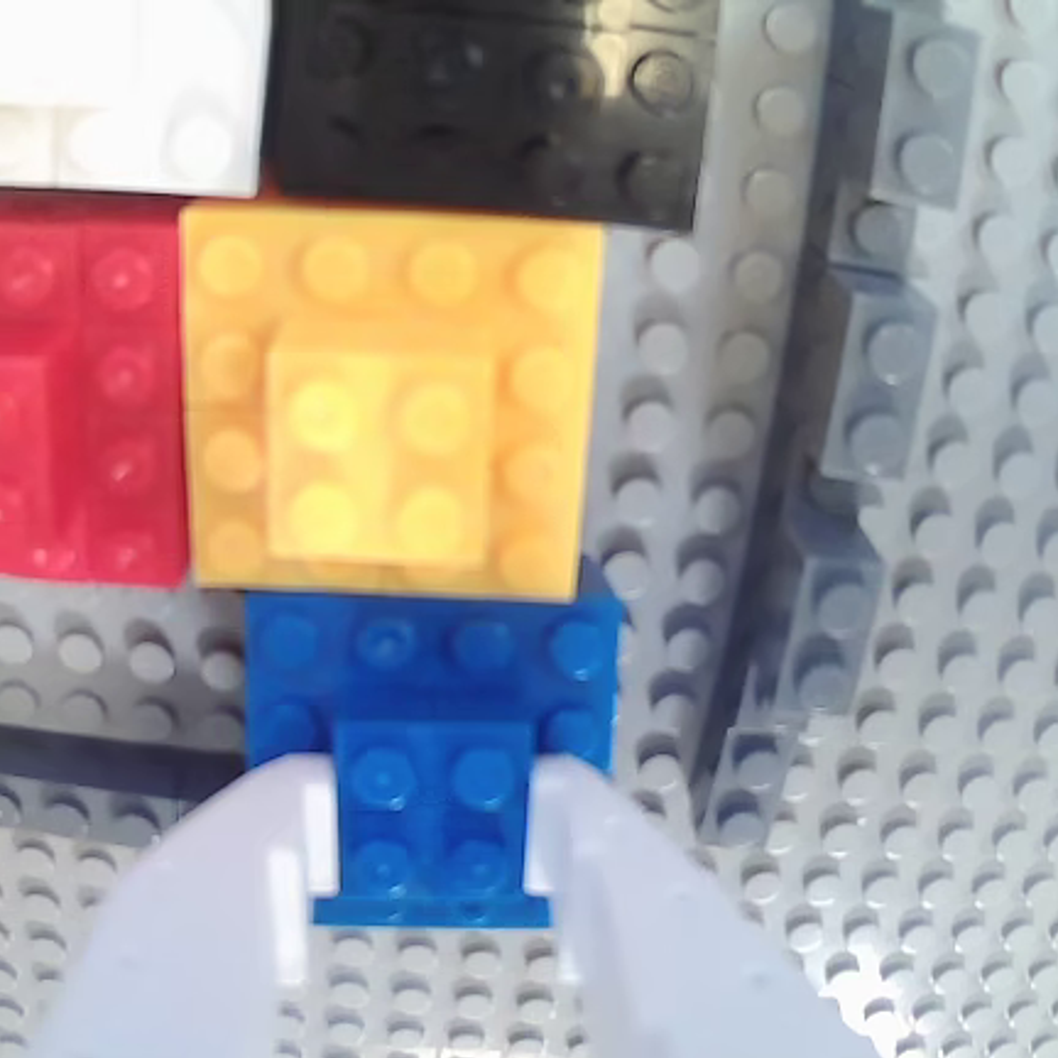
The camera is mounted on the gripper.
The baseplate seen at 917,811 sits 15 centimetres from the camera.
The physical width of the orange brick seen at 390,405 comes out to 3 centimetres.
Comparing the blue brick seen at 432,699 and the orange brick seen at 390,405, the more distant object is the blue brick.
